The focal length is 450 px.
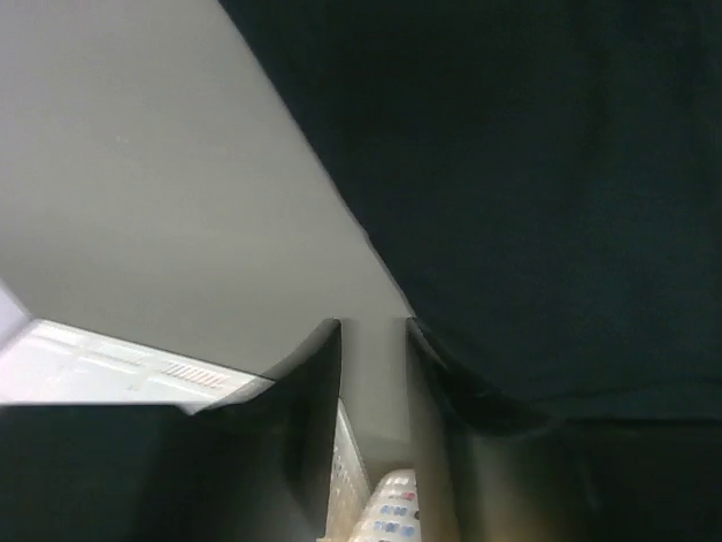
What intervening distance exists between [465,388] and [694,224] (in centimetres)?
11.8

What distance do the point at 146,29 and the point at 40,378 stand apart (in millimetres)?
331

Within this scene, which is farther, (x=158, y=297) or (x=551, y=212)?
(x=158, y=297)

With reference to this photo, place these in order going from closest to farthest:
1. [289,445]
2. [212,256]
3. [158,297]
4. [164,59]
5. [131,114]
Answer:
[289,445], [164,59], [131,114], [212,256], [158,297]

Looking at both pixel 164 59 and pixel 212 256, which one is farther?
pixel 212 256

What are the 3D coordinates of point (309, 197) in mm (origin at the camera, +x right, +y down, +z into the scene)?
(-23, -34, 207)

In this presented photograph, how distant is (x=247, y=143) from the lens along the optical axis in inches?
7.85

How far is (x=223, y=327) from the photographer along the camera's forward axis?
12.45 inches

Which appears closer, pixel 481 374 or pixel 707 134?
pixel 707 134

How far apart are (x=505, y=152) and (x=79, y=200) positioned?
0.257 meters

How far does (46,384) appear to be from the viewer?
37.3 cm

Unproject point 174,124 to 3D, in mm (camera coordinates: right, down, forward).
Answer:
(-87, -68, 208)

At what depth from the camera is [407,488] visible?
1.053ft

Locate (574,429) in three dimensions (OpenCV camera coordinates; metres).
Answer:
(0.016, 0.012, 0.033)

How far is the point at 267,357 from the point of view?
32.1cm

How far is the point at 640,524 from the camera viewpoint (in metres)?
0.029

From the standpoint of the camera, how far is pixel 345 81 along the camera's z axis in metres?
0.160

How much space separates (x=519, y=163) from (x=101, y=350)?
38.4 centimetres

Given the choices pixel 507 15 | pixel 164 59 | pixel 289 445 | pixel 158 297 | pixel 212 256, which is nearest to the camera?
pixel 289 445

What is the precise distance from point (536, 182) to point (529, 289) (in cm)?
5.2

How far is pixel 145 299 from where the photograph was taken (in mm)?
333

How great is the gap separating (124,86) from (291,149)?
0.278ft

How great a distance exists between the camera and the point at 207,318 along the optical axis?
317 millimetres
